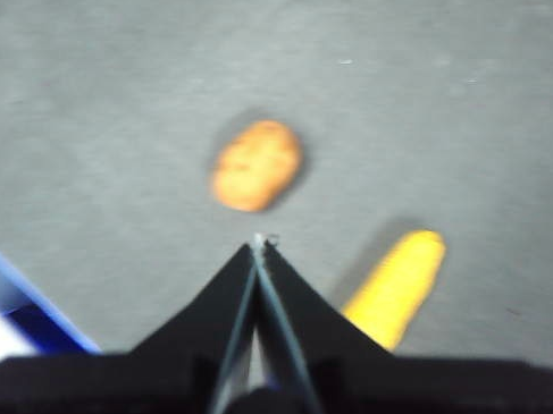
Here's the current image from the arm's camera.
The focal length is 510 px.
Tell me the distance from the viewpoint to the yellow corn cob at pixel (394, 289). Answer in centimetres. Just the number. Answer: 41.8
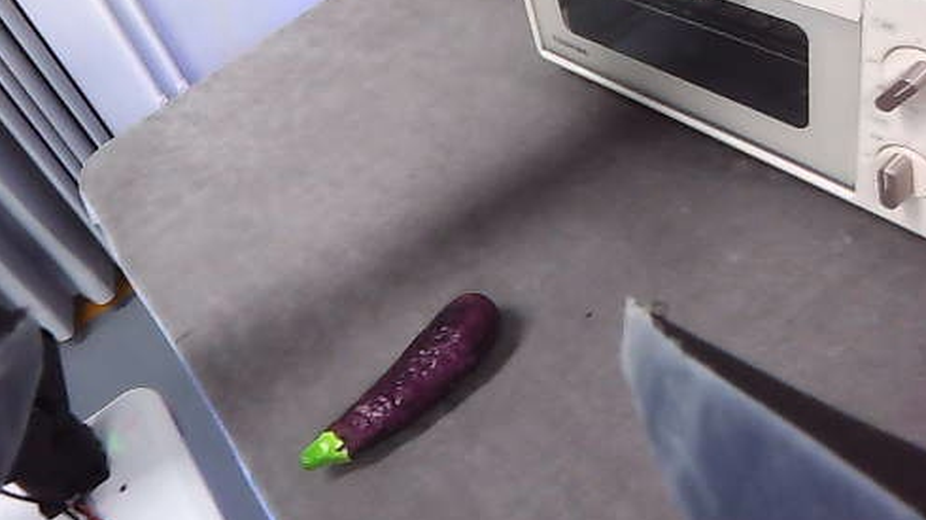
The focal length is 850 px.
Tell me the distance from the viewpoint to the eggplant at pixel (456, 339). Answer in centimetres. Just the number. Answer: 57.7
